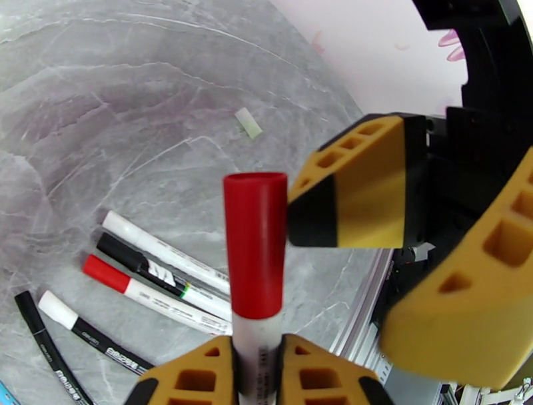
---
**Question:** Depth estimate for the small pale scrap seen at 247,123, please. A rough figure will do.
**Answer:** 32 centimetres

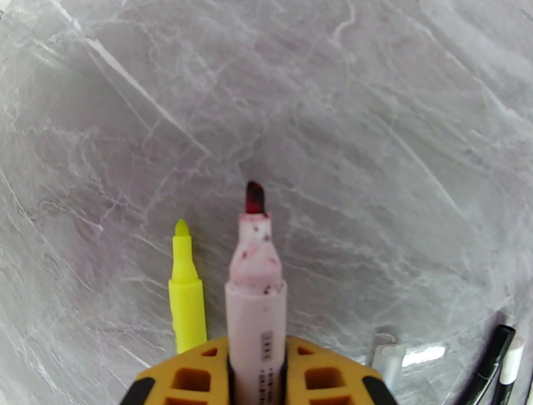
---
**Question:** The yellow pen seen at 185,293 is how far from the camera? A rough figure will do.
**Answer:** 11 centimetres

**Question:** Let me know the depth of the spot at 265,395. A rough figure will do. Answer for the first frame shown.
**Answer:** 8 centimetres

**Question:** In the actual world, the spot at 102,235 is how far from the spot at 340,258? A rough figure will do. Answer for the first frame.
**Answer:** 29 centimetres

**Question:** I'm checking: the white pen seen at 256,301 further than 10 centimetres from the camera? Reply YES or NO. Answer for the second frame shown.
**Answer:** NO

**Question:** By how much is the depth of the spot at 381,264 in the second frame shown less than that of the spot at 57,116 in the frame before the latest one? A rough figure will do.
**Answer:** 8 centimetres

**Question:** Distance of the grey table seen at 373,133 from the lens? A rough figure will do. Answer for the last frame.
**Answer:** 11 centimetres

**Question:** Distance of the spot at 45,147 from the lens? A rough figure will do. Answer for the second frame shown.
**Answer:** 13 centimetres

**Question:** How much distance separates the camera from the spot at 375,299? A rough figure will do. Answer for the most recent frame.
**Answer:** 11 centimetres

